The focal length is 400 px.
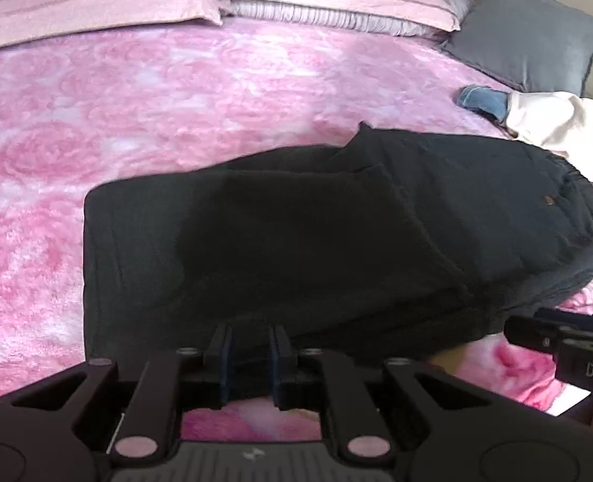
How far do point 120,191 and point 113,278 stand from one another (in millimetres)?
84

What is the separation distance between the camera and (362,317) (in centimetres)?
25.1

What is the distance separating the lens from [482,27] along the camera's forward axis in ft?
2.868

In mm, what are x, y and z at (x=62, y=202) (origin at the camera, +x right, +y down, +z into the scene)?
(-199, -33, 299)

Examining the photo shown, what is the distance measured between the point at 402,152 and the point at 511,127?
371mm

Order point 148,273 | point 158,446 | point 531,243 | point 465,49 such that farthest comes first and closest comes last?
point 465,49 → point 531,243 → point 148,273 → point 158,446

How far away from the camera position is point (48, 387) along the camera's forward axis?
7.3 centimetres

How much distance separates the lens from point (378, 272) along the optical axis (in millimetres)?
281

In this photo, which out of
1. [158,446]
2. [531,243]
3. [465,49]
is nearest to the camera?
[158,446]

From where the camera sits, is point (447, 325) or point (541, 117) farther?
point (541, 117)

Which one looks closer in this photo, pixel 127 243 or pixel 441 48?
pixel 127 243

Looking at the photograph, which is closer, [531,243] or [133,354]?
[133,354]

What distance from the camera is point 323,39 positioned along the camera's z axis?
2.570 feet

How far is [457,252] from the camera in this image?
0.319m

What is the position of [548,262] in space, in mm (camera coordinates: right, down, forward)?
(241, 20, 325)

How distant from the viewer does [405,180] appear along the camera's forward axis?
1.187ft

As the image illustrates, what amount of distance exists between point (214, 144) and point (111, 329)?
255 millimetres

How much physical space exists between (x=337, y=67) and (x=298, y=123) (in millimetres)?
261

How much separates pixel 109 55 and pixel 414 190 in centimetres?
52.9

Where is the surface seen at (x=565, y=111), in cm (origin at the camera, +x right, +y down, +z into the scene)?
(53.3, -24.6, 61.7)

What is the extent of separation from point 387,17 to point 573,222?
74.0cm

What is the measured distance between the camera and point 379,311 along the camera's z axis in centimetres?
25.7

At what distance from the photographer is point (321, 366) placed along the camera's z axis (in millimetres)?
97
